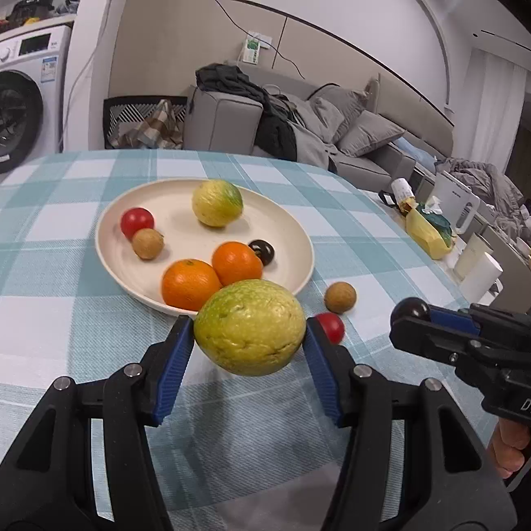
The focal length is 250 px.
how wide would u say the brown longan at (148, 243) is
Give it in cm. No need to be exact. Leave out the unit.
3
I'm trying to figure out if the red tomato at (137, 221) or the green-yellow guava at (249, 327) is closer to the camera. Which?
green-yellow guava
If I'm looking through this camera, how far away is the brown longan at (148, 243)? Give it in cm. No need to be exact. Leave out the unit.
19
